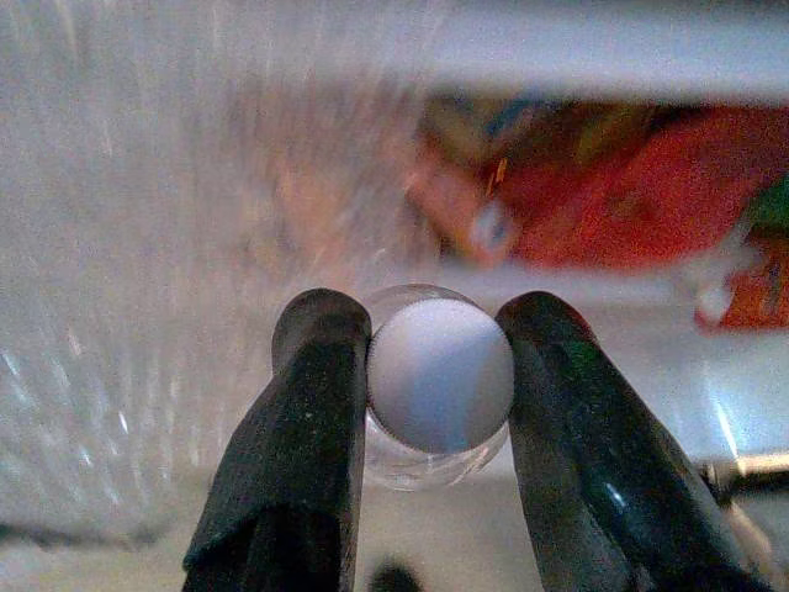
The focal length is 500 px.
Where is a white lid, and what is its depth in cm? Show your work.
Position in the image: (439, 363)
Opposite edges: (440, 299), (440, 453)
Span in pixels = 453 - 299 = 154 px
True span ≈ 2.6 cm
Distance = focal length * true span / span in pixels = 500 * 2.6 / 154 = 8.4 cm
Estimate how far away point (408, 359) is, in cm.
8.7
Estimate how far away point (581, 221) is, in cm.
32.4
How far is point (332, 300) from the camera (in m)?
0.097
